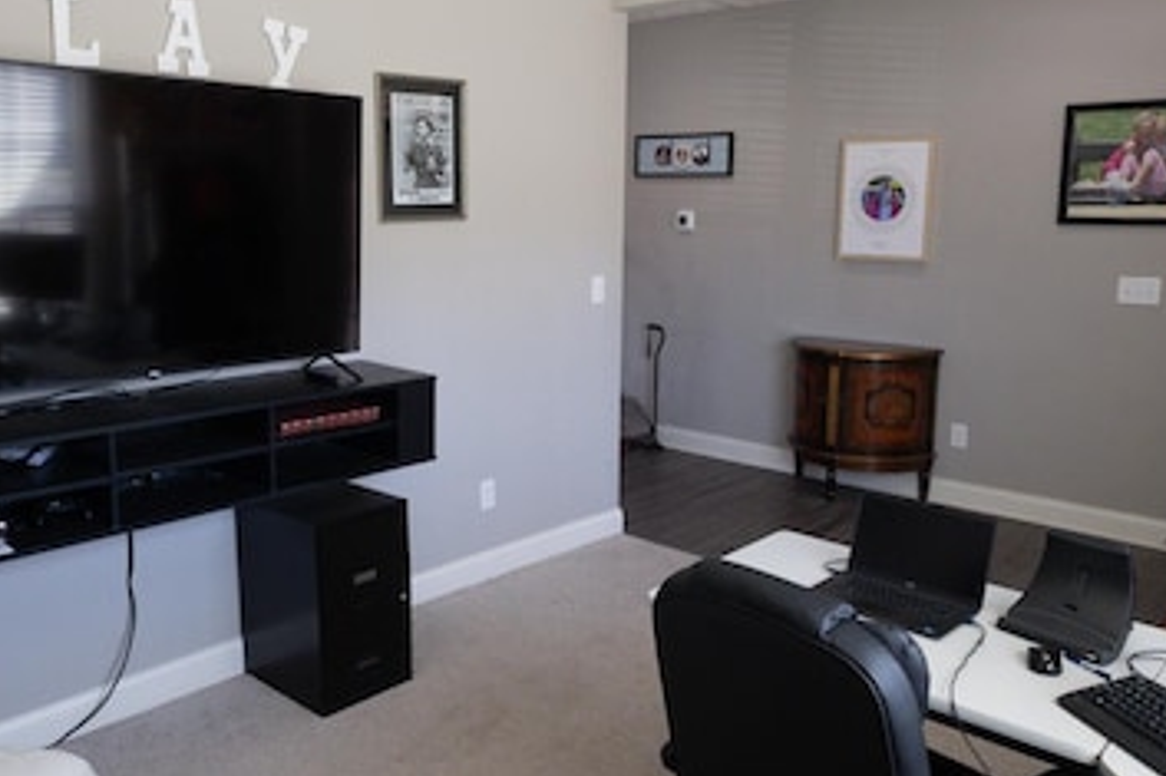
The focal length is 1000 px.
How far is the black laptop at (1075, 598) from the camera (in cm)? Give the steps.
Edges: (1004, 612), (1124, 651)
Real size: about 24.7 cm
Size in pixels = sqrt((1124 - 1004)^2 + (651 - 612)^2) = 126 px
Depth = focal length * real size / size in pixels = 1000 * 24.7 / 126 = 196.0 cm
